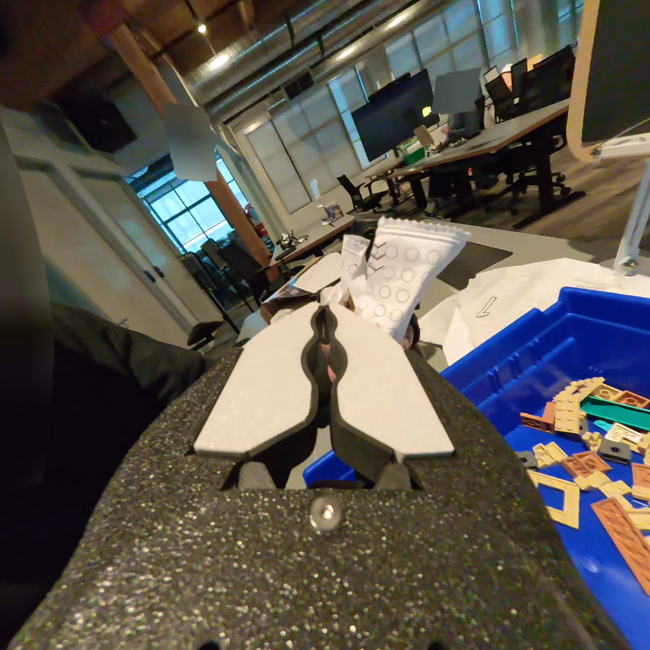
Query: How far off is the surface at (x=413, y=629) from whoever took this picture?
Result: Roughly 0.038 m from the viewpoint.
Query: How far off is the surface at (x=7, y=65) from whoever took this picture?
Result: Roughly 2.327 m from the viewpoint.
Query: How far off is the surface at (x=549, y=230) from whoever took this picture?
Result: Roughly 2.000 m from the viewpoint.
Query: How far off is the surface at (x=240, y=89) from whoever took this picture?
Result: Roughly 4.419 m from the viewpoint.
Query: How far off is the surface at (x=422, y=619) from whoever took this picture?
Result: Roughly 0.039 m from the viewpoint.
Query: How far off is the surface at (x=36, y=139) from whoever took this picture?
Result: Roughly 2.587 m from the viewpoint.
